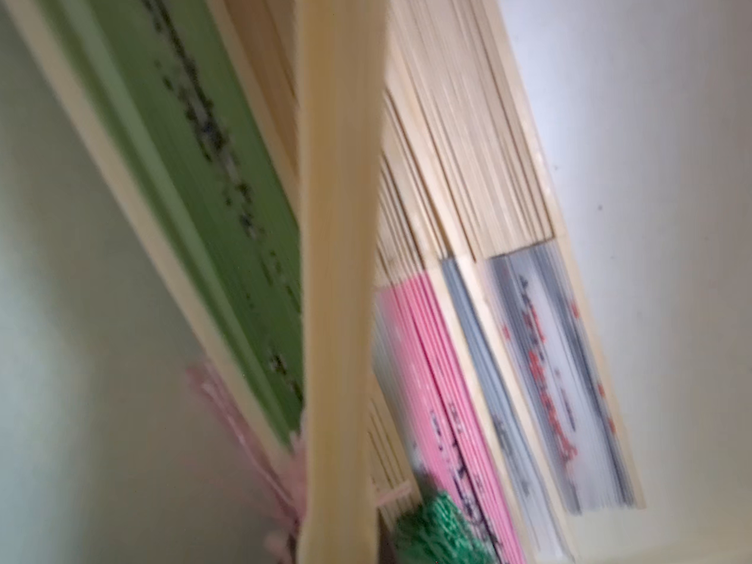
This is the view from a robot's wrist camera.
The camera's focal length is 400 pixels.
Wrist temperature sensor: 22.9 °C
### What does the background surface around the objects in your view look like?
Plain, pale and smooth

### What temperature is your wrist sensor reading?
22.9 °C

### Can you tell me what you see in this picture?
Several folded fans with pale wooden ribs and green, pink and grey leaves lie close together, with pink and green tassels, against a pale background.

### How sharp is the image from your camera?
Somewhat blurry

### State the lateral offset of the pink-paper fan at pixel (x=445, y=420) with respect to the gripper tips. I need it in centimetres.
right: 4.0 centimetres

